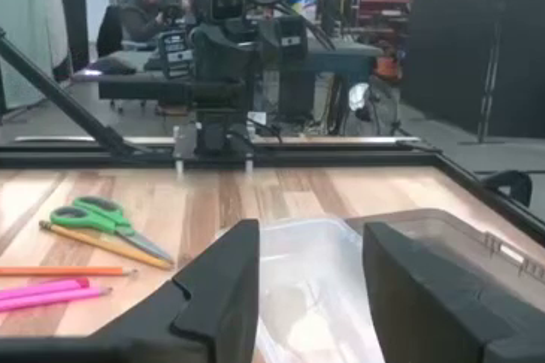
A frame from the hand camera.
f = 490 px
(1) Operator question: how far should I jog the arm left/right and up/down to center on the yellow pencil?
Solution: The sideways and vertical offset from the gripper's axis to the yellow pencil is 16.4 cm left and 20.9 cm down.
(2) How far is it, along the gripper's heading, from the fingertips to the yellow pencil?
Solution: In the pointing direction, the distance still to close between the jaws and the yellow pencil is 34.1 cm.
